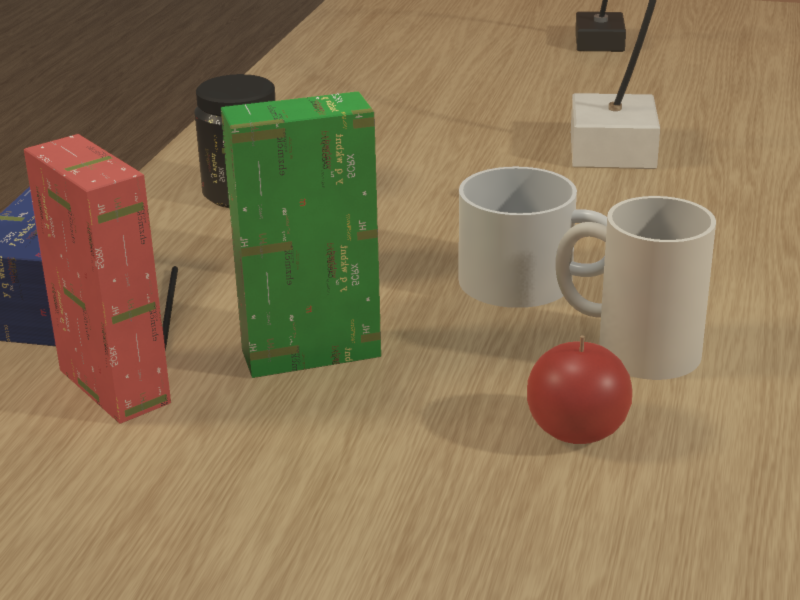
| the mug @ (517, 242) depth value | 38 inches |
| depth reading for the box @ (304, 231) | 34 inches |
| depth reading for the spot at (131, 293) | 33 inches |
| the spot at (130, 336) distance from viewpoint | 33 inches |
| the box @ (304, 231) to the mug @ (517, 242) straight line | 7 inches |
| the spot at (187, 40) observed depth | 164 inches |
| the spot at (304, 301) distance from the spot at (700, 577) | 13 inches |
| the spot at (219, 281) depth (from camera) | 41 inches |
